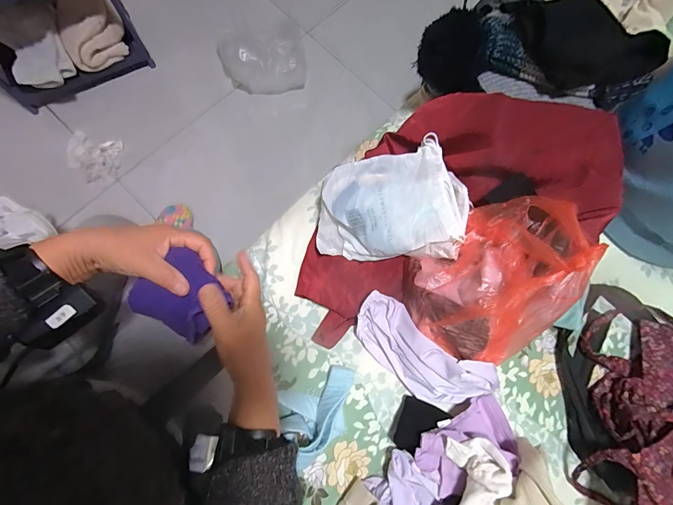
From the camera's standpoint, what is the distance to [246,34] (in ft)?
4.28

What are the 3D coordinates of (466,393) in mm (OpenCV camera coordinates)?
(193, 209, 502)

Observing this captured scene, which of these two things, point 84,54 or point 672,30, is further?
point 84,54

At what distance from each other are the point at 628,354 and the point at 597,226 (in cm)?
22.1

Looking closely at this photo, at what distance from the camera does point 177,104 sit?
107.3 cm

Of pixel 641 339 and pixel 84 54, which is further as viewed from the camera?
pixel 84 54

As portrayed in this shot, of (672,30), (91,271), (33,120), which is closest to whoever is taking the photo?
(91,271)

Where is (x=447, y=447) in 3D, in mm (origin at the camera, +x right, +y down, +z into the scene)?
(147, 259, 451)

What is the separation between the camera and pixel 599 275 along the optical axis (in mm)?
564

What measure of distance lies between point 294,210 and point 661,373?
62.2 centimetres

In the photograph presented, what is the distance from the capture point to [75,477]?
221 mm

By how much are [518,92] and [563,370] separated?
1.425 ft

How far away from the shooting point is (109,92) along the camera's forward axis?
3.442 ft

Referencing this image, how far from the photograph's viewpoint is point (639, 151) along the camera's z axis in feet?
1.59

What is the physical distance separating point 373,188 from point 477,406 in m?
0.35

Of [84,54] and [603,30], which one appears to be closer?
[603,30]

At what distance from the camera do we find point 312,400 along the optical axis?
0.51 meters

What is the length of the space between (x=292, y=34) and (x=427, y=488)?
109.4cm

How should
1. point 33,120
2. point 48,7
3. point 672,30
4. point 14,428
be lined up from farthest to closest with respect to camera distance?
1. point 33,120
2. point 48,7
3. point 672,30
4. point 14,428

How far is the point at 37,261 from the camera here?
319 millimetres

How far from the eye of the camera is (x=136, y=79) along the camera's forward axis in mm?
1062

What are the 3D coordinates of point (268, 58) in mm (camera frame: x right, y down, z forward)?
(-195, -556, 971)

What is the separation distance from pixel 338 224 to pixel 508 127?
10.86 inches
